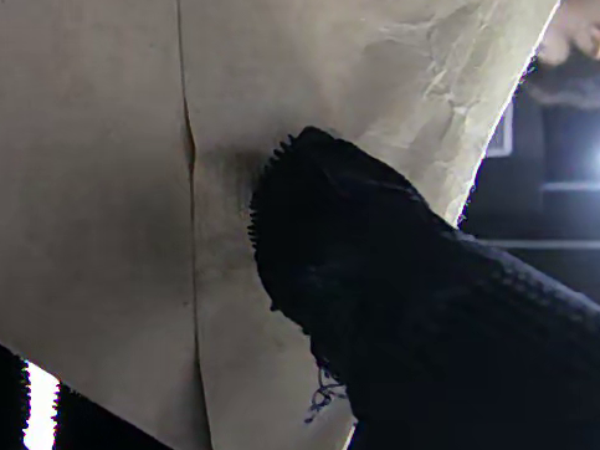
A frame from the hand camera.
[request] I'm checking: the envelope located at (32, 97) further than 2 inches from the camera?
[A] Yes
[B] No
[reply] [A] Yes
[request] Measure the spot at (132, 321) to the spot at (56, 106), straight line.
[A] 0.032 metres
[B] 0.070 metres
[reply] [A] 0.032 metres
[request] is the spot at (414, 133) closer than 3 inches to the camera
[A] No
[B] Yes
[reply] [A] No
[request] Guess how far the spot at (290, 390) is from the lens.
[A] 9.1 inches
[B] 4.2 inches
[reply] [B] 4.2 inches
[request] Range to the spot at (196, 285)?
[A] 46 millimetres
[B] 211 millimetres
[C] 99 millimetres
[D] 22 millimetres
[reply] [C] 99 millimetres
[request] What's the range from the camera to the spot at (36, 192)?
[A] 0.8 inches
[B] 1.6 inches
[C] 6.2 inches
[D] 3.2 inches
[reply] [D] 3.2 inches
